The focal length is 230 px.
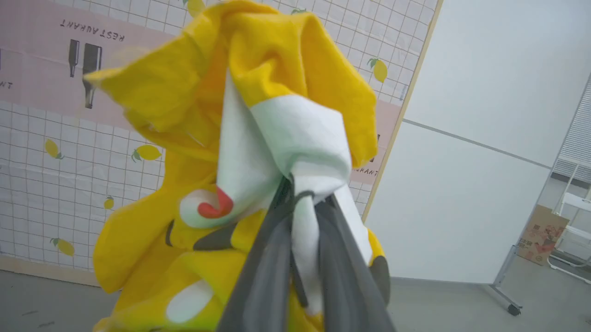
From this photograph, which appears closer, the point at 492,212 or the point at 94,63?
the point at 94,63

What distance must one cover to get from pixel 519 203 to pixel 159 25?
1848mm

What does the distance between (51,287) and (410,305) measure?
157.2 centimetres

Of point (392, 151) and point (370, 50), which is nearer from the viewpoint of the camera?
point (370, 50)

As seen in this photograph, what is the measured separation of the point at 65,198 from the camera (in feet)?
2.236

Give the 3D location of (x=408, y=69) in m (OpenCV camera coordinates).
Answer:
(0.397, -0.311, 0.788)

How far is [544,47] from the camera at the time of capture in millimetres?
958

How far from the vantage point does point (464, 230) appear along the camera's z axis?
119.3 cm

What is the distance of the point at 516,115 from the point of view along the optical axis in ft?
3.404

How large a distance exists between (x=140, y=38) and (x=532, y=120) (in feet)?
5.495

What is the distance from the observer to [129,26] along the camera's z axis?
0.599 meters

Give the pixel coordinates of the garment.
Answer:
(277, 56)

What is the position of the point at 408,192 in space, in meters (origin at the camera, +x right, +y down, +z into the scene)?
(0.536, 0.166, 1.067)

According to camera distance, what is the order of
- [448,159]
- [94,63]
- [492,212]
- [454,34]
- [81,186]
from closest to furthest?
[94,63], [81,186], [454,34], [448,159], [492,212]

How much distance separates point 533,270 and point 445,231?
55.47 inches

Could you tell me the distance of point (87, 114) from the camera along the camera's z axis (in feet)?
2.077

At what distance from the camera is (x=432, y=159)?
103.6 centimetres

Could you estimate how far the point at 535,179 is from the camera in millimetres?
1178
